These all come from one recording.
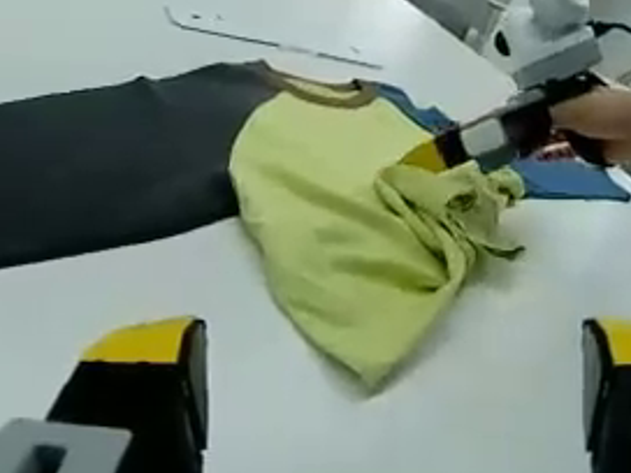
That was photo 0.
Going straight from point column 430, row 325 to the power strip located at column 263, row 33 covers 0.396 m.
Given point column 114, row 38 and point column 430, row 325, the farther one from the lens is point column 114, row 38.
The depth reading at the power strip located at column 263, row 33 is 0.522 m.
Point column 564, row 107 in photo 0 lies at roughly 0.305 m from the camera.
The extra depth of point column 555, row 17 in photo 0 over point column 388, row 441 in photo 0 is 0.074 m.
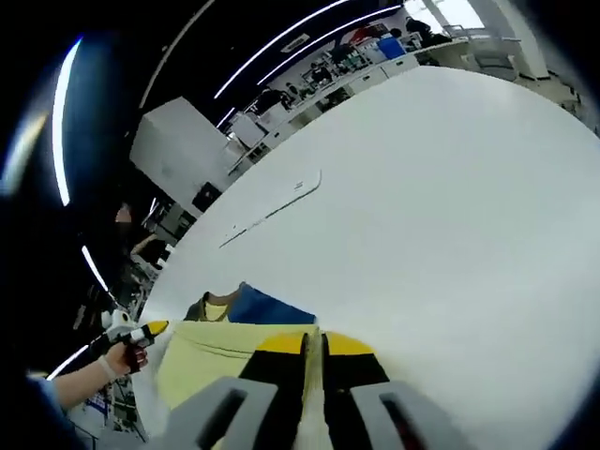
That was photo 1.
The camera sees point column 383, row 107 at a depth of 0.356 m.
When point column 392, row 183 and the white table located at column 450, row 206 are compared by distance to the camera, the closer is the white table located at column 450, row 206.
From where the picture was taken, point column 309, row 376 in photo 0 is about 0.224 m away.
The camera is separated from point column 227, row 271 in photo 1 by 0.328 m.
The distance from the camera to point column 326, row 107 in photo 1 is 3.897 m.
